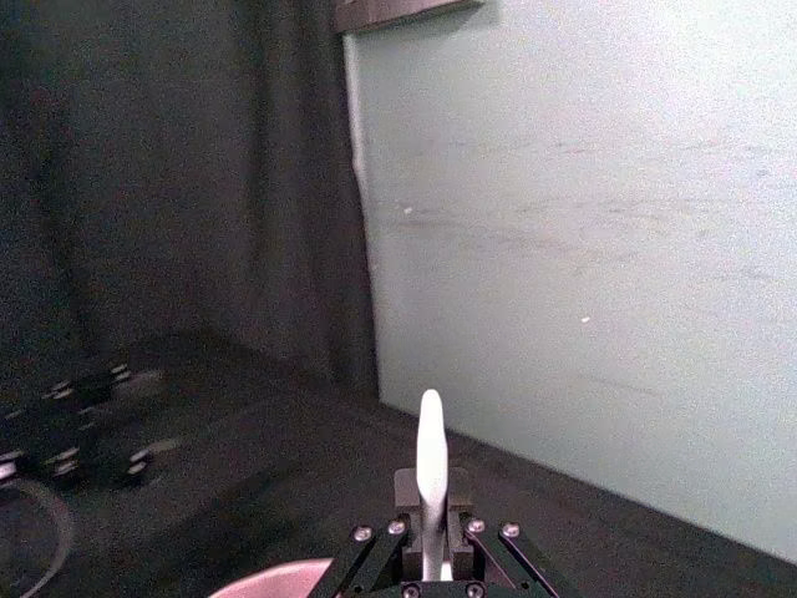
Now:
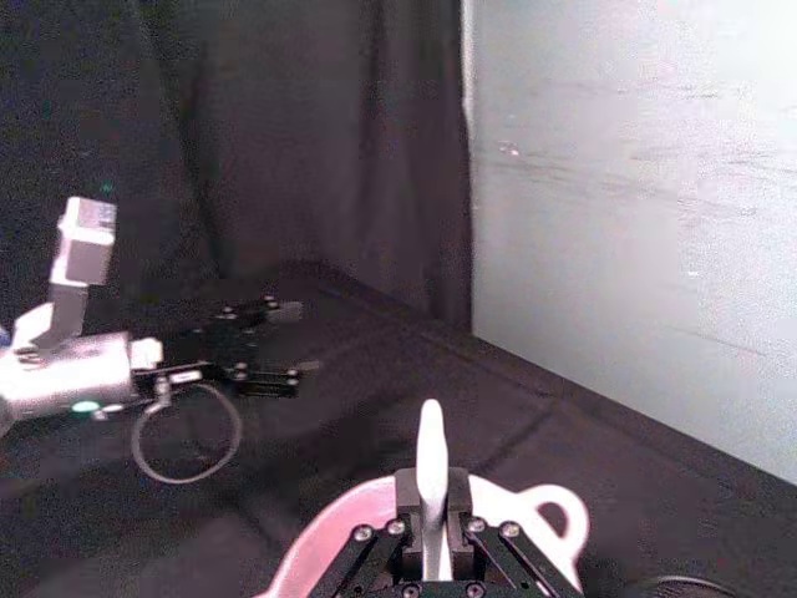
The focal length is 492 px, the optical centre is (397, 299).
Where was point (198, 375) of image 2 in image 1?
[11, 470]
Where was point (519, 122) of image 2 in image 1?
[410, 181]
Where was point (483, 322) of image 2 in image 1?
[388, 384]
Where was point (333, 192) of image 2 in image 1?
[221, 256]
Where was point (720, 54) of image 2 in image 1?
[583, 113]
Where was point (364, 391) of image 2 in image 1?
[244, 472]
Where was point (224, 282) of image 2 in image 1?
[93, 359]
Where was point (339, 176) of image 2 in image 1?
[227, 238]
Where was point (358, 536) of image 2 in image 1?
on the gripper
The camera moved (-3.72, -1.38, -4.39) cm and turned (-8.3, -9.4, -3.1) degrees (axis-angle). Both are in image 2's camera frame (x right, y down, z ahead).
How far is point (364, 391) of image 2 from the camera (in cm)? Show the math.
In image 1: (244, 472)
Lens distortion: small
Corrected for the turn = (244, 472) rotated by (8.3, 9.4, 3.1) degrees = (326, 385)
Disparity in x = 326 - 364 = -38 px
Pixels from centre = 326 - 397 = -71 px
Depth = (focal length × move right - pixels from centre × move ahead) / disparity = (492 × (-3.72) - (-71) × (-4.39)) / (-38) = (-1830.24 - 311.69) / (-38) = -2141.93 / (-38) = 56.4 cm
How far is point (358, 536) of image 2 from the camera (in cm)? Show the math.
In image 1: it moves with the camera, so can't triangulate
Estimated depth ≈ 12.4 cm
